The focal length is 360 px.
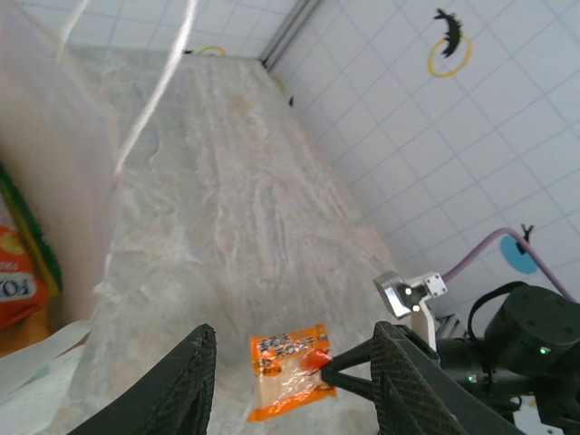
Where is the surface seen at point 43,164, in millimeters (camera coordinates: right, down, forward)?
(-143, -32, 204)

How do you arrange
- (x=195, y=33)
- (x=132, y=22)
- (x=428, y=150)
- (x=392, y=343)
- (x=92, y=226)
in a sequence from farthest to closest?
(x=428, y=150), (x=195, y=33), (x=132, y=22), (x=92, y=226), (x=392, y=343)

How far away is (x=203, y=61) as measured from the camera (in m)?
0.69

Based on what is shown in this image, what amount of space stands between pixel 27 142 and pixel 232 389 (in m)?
0.33

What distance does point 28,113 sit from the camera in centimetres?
19.4

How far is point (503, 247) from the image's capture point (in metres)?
0.68

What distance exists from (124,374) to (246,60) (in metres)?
0.67

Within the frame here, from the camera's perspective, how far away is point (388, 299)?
1.144 feet

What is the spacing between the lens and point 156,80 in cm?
58.7

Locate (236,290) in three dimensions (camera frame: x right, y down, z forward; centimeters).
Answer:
(-7.1, 9.6, 47.9)

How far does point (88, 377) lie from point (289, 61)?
0.77m

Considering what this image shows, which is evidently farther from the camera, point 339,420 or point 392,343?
point 339,420

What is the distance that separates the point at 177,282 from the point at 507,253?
61.1cm

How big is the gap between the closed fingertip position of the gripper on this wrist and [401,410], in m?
0.03

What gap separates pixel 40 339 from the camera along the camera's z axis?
7.93 inches

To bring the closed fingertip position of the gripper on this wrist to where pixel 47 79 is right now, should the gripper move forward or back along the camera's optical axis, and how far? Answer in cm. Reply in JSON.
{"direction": "forward", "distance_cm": 7.7}

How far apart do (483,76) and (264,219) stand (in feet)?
1.52

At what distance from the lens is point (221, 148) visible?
598 mm

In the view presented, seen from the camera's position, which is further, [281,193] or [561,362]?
[281,193]

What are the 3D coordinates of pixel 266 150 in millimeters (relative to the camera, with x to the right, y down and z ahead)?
(-41, -128, 669)

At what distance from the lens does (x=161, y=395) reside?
60mm

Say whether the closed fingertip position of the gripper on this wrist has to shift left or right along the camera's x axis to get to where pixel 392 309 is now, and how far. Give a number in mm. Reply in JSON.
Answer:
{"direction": "right", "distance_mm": 100}

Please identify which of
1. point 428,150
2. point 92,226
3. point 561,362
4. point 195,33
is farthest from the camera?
point 428,150

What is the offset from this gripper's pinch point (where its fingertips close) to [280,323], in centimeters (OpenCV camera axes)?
(-1.3, 11.3, 39.9)

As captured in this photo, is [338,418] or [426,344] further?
[338,418]

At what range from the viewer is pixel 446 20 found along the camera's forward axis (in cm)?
63.1

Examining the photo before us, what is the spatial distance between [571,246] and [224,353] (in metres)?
0.62
